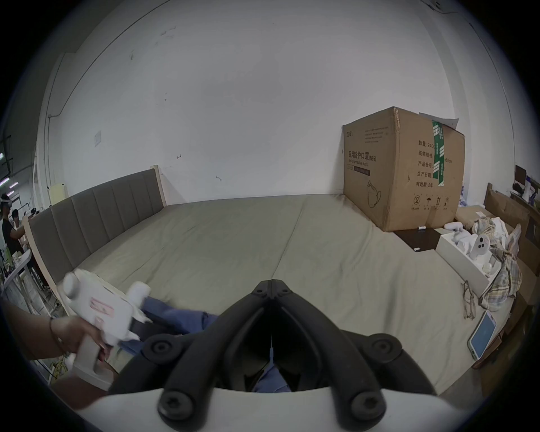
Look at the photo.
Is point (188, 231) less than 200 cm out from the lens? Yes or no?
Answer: Yes.
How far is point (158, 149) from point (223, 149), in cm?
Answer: 62.5 cm.
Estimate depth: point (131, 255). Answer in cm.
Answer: 51.1 cm.
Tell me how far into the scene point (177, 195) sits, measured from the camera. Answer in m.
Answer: 1.233 m.
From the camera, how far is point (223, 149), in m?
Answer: 1.065 m.
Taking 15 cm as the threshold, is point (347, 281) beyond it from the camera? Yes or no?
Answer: Yes.
